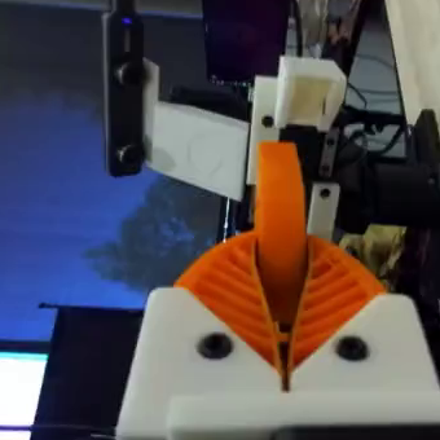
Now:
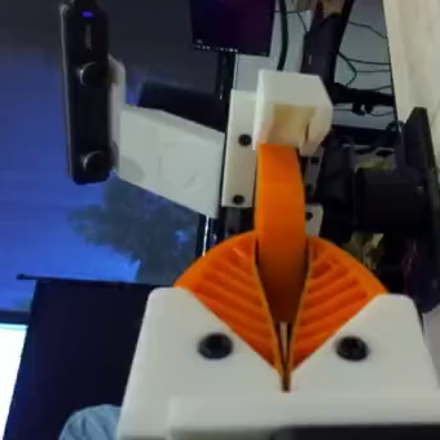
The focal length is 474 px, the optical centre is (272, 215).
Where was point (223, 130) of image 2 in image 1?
[246, 118]
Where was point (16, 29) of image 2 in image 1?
[39, 70]
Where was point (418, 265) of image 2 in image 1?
[433, 252]
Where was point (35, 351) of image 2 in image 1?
[55, 378]
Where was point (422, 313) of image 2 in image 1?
[436, 301]
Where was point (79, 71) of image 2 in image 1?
[118, 72]
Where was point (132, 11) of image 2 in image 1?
[149, 50]
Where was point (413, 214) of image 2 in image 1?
[425, 204]
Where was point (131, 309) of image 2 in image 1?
hidden
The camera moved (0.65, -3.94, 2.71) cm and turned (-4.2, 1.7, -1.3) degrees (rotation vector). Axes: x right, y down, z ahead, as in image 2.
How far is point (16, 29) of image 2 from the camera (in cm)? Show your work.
In image 1: (39, 70)
Lens distortion: small
Corrected for the turn = (39, 70) rotated by (4.2, -1.7, 1.3) degrees = (19, 23)
Shift in y = 23 - 29 = -6 px, too small to triangulate
Depth ~ 264.9 cm
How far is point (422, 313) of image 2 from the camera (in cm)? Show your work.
In image 1: (436, 301)
Lens distortion: small
Corrected for the turn = (436, 301) rotated by (4.2, -1.7, 1.3) degrees = (417, 268)
Shift in y = 268 - 313 = -45 px
Pixels from centre = 268 - 215 = 53 px
Depth = (focal length * move down - pixels from centre * move ahead) / shift = (474 * (-3.94) - 53 * 2.71) / (-45) = (-1867.56 - 143.63) / (-45) = -2011.19 / (-45) = 44.7 cm
